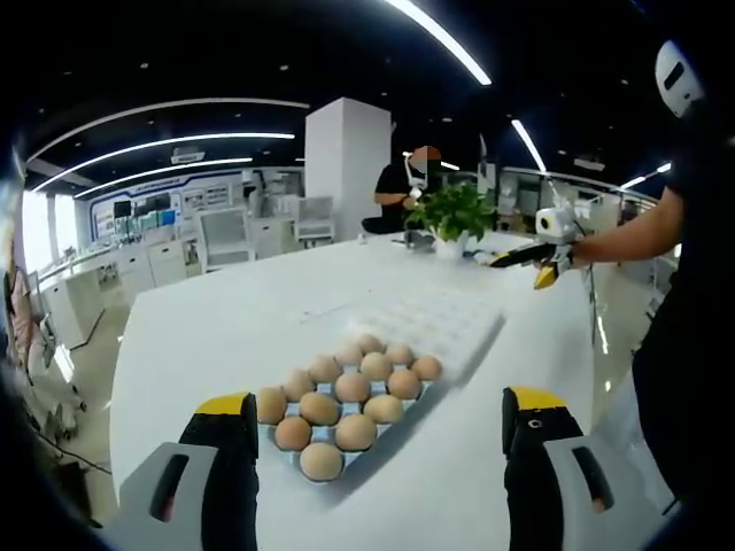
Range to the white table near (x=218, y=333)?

around 43 centimeters

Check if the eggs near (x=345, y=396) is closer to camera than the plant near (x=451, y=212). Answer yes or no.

yes

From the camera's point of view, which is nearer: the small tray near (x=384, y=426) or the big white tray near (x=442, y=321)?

the small tray

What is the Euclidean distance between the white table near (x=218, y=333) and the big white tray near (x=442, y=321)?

around 46 centimeters

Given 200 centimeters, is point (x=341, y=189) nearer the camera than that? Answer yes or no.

no

